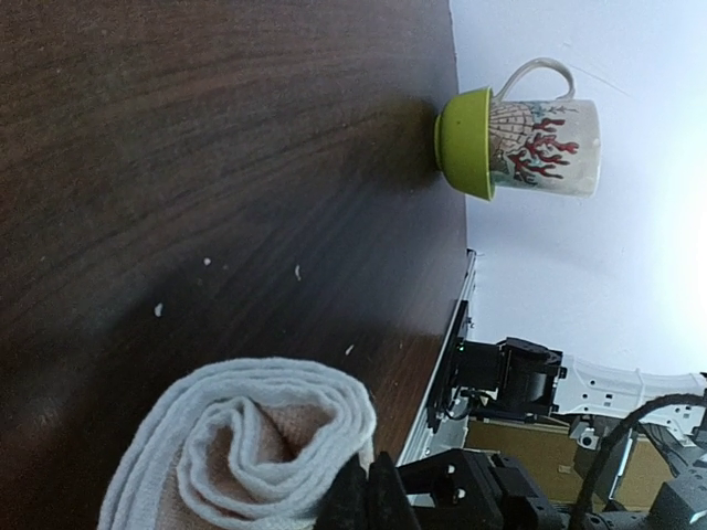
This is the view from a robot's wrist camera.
Question: If I poke the mug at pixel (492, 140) on its left side, will it slide toward the centre of the photo?
Answer: No

Question: Before grasping, the arm should get the mug into the image centre. Should the camera yaw right or left?
Answer: Right

